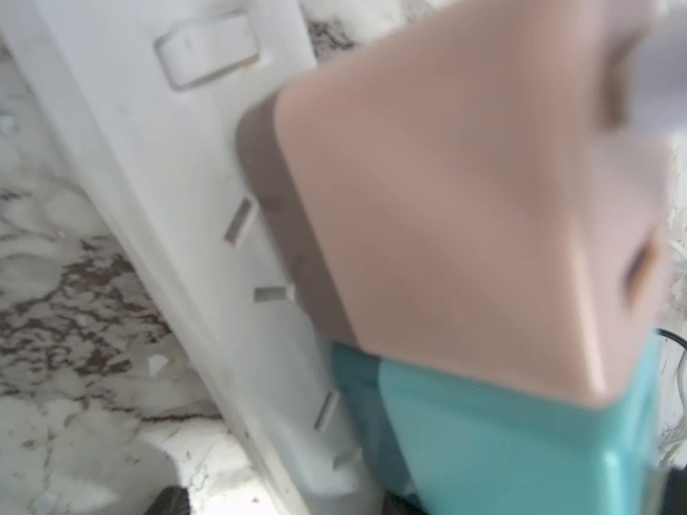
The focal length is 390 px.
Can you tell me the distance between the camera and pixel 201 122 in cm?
7.1

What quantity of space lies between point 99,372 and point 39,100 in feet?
0.157

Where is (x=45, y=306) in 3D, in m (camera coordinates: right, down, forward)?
(-0.055, 0.008, 0.064)

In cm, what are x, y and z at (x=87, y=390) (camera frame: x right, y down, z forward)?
(-5.1, 2.5, 7.0)

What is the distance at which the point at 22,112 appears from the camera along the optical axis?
60mm

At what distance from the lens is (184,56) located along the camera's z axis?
6.9 cm

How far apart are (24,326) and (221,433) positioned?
4.7cm

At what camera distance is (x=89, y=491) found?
2.79 inches

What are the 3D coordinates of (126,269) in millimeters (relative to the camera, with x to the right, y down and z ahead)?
(-43, 2, 72)

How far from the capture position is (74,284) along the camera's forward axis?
2.64 inches

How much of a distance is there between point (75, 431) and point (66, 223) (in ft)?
0.126

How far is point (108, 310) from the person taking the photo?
7.1cm

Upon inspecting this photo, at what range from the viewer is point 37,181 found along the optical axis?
0.204 feet

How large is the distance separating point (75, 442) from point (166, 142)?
0.058 meters

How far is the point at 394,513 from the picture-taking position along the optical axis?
8.6cm

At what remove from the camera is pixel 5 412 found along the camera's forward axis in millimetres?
62
